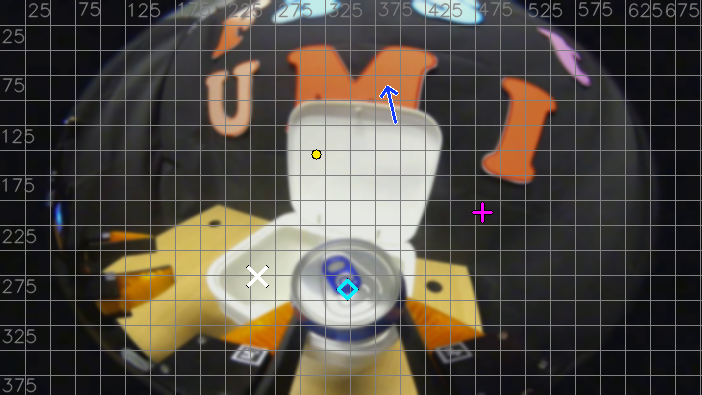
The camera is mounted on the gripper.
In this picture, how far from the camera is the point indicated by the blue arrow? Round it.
about 38 cm

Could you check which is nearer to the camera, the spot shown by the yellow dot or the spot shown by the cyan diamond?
the spot shown by the cyan diamond

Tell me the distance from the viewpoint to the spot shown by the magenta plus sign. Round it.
about 47 cm

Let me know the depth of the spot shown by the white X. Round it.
about 25 cm

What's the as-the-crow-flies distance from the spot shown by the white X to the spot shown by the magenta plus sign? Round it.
about 54 cm

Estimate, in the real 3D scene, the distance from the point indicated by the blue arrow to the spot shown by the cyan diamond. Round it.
about 44 cm

